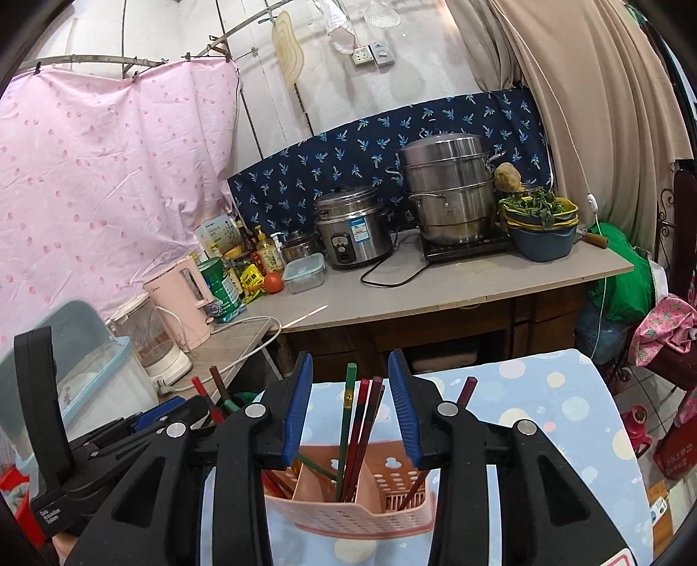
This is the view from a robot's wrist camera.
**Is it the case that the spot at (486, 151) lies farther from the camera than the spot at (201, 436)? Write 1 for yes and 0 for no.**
1

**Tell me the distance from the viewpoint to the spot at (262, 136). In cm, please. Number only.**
111.7

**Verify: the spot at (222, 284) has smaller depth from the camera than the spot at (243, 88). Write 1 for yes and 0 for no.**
1

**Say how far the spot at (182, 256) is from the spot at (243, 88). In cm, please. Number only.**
90.9

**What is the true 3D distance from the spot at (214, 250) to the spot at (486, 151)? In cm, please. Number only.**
100.1

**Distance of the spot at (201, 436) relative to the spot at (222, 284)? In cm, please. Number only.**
84.5

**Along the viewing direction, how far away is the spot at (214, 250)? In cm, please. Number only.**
93.6

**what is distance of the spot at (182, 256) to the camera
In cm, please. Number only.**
88.9

